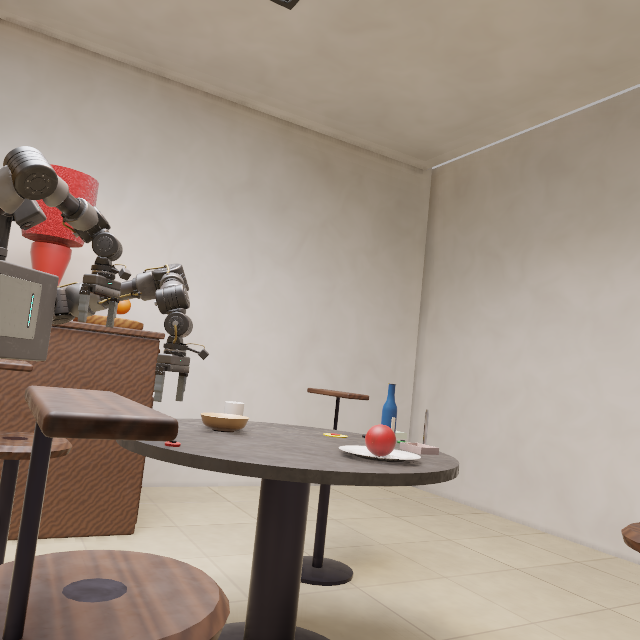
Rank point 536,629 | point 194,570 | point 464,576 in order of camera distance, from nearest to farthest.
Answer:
point 194,570
point 536,629
point 464,576

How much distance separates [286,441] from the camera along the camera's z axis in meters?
1.947

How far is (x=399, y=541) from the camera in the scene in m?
3.797

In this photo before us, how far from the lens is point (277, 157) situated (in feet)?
17.551

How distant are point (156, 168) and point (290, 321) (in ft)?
5.962

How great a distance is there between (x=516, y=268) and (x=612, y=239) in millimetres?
928

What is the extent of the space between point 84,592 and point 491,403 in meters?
4.723

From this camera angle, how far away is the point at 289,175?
17.743ft

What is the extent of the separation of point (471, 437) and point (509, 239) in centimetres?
191.3

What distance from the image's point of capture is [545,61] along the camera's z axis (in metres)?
4.035

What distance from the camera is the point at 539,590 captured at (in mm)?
3112

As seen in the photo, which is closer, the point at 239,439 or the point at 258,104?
the point at 239,439

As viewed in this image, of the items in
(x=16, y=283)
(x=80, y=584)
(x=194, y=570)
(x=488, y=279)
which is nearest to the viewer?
(x=80, y=584)

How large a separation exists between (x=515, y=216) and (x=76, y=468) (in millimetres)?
4237

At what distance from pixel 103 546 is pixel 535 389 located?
139.51 inches

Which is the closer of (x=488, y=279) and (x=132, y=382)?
(x=132, y=382)

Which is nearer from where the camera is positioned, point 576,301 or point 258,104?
point 576,301

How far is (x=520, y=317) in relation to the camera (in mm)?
5023

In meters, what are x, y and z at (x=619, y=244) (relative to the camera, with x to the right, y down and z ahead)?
(2.311, -0.583, 4.304)

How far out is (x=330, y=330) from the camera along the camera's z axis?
5.579 metres

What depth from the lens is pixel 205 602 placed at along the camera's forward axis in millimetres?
899

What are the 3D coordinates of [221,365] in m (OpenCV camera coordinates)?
(-0.882, 0.407, 4.992)

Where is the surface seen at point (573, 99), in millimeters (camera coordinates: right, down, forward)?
(2045, -1779, 4499)
